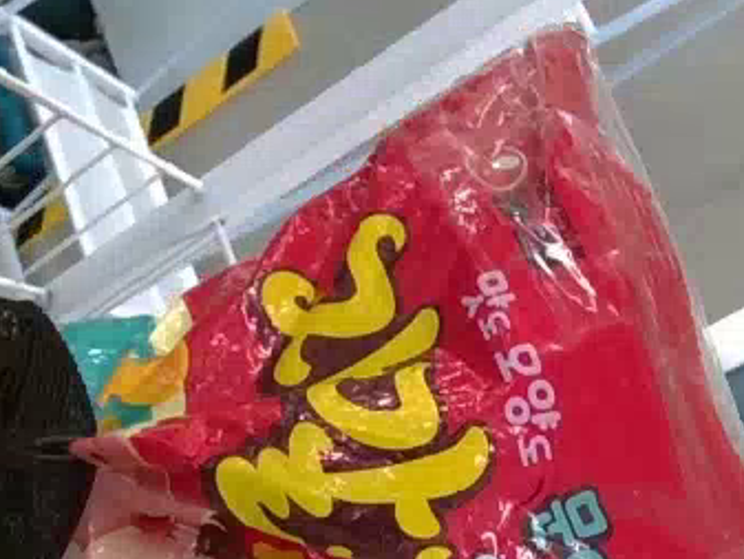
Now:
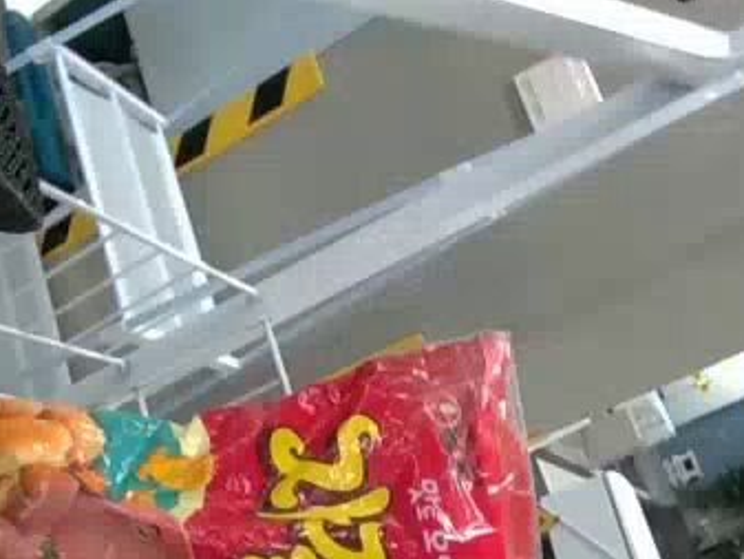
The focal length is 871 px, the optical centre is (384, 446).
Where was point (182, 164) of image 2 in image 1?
[155, 140]
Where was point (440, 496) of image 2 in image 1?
moved
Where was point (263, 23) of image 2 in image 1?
out of view
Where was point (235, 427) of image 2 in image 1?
moved
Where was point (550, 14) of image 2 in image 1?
out of view
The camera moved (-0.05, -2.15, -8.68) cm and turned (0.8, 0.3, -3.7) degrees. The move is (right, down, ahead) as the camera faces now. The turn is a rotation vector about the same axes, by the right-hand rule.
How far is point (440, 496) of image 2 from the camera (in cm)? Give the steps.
In image 1: it moved, so can't triangulate
Estimated depth ≈ 29.3 cm
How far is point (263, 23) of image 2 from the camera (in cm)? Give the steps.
In image 1: out of view, so can't triangulate
Estimated depth ≈ 173.4 cm
